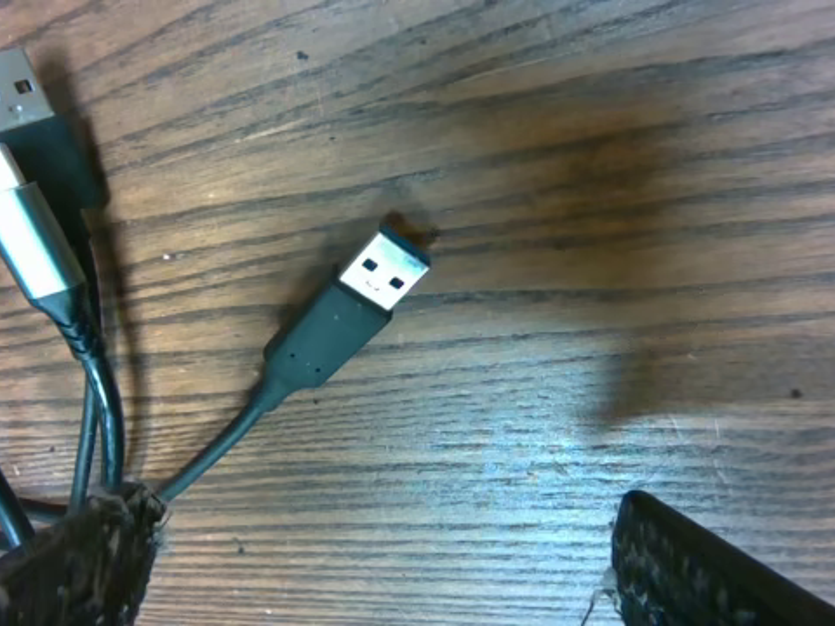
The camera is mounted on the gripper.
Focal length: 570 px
Q1. Teleop check — nudging the hand 1.8 inches forward, would it still be short of the silver-cased plug @ <16, 219>?
A1. no

Q2. Is the silver-cased plug @ <16, 219> higher or lower than the gripper's aim point in the wrist camera, and by what distance, in inches?
A2. 1.7 inches up

Q3. What up/down adjustment of the end effector, in its own frame, centers it on the black USB plug @ <383, 275>, in inches?
A3. 1.3 inches up

Q4. From the fingertips, how far forward (along the gripper axis) is the black USB plug @ <383, 275>, in inches?
A4. 1.0 inches

Q5. Which way is the silver-cased plug @ <16, 219>, left or right of the gripper jaws?
A5. left

